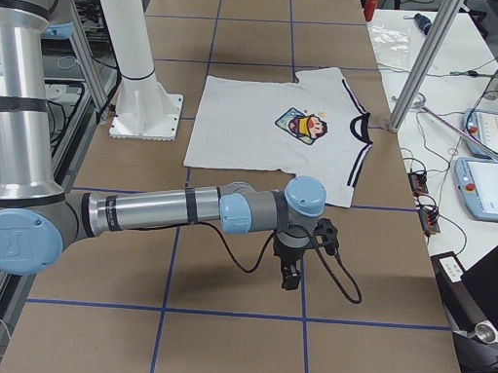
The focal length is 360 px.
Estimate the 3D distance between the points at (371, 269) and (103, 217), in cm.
79.6
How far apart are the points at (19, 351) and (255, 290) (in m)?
0.66
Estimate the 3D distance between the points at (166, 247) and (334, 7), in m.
1.75
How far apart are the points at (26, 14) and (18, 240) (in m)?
0.34
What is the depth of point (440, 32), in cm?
109.7
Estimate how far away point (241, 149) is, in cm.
138.6
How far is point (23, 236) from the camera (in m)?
0.57
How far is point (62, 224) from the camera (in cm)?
61.7
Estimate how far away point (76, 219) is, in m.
0.69
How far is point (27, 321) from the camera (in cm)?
100.4
